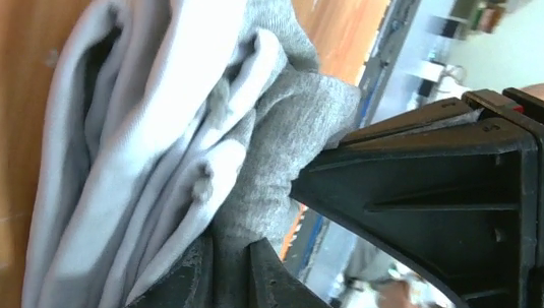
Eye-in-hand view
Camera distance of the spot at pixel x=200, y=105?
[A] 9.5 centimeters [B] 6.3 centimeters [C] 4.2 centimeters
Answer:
[A] 9.5 centimeters
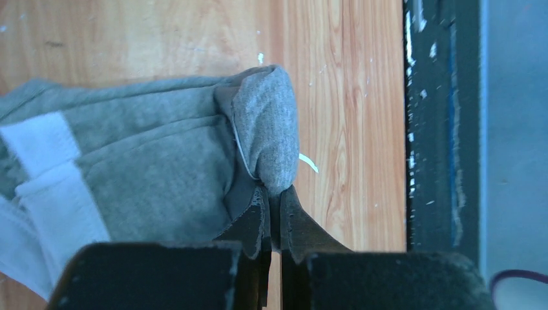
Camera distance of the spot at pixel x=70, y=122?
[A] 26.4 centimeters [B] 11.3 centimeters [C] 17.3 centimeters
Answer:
[B] 11.3 centimeters
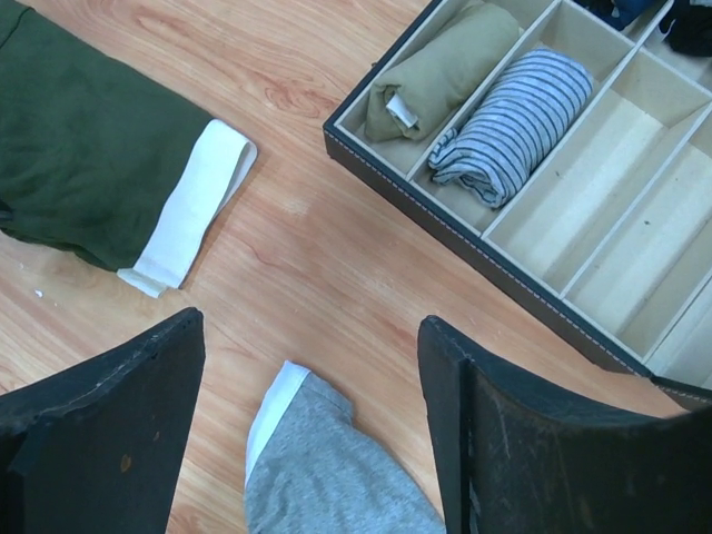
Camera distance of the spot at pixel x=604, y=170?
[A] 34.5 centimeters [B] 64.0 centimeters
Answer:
[A] 34.5 centimeters
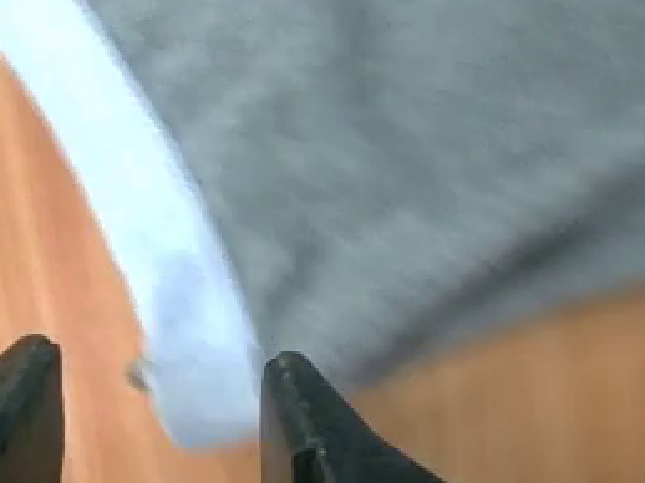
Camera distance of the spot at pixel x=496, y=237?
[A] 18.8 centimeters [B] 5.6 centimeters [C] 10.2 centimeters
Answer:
[A] 18.8 centimeters
